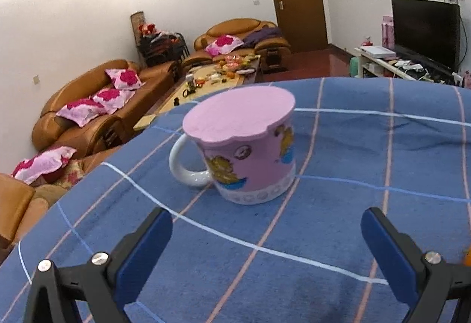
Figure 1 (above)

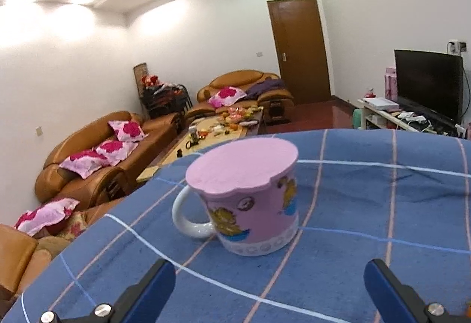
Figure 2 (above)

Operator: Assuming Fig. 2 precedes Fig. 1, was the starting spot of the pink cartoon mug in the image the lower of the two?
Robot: yes
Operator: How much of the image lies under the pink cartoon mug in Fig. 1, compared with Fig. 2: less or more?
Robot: more
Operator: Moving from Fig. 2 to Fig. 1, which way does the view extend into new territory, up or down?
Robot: down
